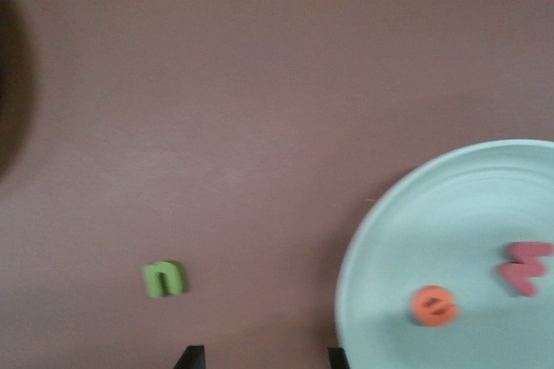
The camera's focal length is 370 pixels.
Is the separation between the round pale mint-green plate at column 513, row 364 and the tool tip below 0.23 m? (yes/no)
Yes
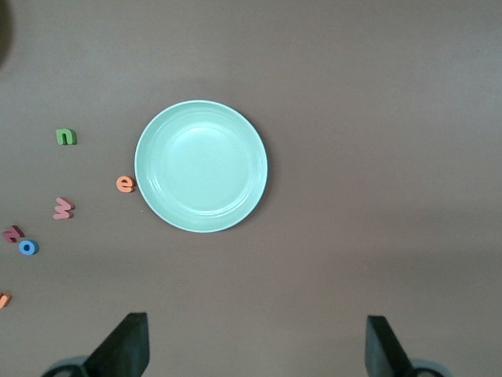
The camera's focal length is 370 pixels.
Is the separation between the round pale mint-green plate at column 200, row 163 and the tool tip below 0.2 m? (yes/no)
No
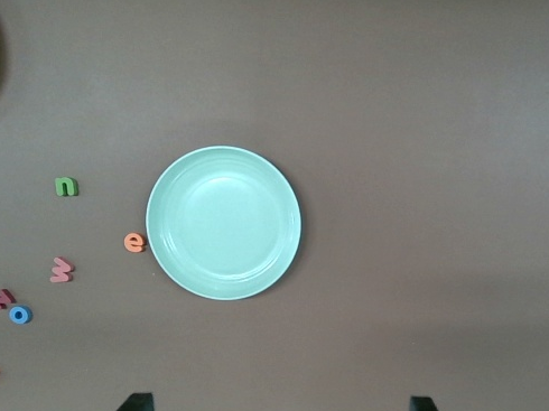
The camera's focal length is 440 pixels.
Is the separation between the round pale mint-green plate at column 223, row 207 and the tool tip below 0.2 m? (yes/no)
No
